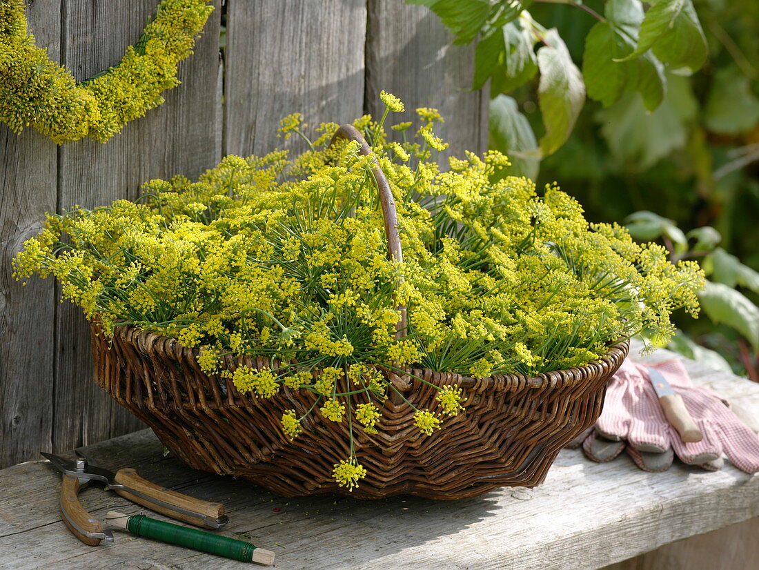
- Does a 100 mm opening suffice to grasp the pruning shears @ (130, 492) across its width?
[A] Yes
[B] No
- [A]
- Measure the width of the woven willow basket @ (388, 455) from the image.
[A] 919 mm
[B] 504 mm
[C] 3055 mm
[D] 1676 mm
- [B]
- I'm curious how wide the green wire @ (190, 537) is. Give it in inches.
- 0.7 in
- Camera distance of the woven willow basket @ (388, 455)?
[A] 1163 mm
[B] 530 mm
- [A]
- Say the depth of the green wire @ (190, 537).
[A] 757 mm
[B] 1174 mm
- [B]
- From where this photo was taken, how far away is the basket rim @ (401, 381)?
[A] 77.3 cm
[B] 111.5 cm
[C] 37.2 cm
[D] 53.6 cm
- [B]
